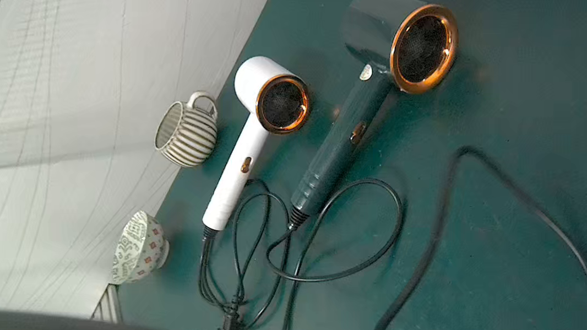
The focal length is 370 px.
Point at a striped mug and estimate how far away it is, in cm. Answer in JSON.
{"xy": [186, 135], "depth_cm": 64.0}
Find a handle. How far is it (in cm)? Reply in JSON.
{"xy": [333, 158], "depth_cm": 40.4}
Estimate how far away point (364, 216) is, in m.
0.38
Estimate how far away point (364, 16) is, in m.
0.39
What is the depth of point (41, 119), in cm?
63.3
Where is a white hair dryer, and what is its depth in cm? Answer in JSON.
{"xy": [271, 92], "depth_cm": 48.5}
